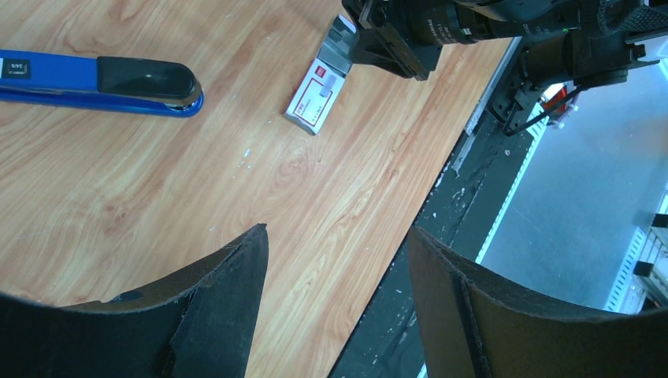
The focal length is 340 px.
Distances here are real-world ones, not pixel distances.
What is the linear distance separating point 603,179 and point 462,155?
0.335 metres

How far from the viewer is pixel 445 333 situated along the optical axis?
0.097m

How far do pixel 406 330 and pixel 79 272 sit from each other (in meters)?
0.348

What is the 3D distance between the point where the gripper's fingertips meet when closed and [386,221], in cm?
26.5

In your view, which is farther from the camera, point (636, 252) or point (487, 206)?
point (636, 252)

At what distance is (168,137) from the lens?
302mm

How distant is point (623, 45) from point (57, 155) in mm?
548

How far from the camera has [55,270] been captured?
0.894 feet

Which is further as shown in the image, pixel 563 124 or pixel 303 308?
pixel 563 124

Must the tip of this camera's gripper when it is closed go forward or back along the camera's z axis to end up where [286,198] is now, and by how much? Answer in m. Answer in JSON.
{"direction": "forward", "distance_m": 0.203}

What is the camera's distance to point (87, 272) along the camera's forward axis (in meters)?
0.282

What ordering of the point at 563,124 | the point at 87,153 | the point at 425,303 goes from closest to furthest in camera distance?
the point at 425,303, the point at 87,153, the point at 563,124

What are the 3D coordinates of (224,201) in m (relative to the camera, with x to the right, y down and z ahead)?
(-0.111, 0.008, 0.327)

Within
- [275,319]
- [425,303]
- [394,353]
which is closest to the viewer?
[425,303]

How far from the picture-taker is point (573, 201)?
56.0 centimetres

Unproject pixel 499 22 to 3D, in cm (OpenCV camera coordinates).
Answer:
(9.5, -10.2, 20.2)

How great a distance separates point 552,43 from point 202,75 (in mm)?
431

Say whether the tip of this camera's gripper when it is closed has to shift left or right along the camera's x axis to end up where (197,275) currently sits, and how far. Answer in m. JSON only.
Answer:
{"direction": "left", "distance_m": 0.036}

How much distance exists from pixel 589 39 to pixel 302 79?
33.2 cm

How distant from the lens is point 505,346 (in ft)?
0.208

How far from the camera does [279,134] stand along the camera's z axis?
345 millimetres

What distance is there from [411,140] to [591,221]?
0.408 metres

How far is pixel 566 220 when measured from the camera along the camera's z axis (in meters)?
0.556

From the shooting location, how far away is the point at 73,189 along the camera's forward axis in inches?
10.80

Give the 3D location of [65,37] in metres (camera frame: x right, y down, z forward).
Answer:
(-0.217, -0.123, 0.266)

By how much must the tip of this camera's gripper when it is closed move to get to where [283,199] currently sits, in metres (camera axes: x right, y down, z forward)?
(-0.057, -0.010, 0.202)

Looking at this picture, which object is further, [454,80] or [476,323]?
[454,80]
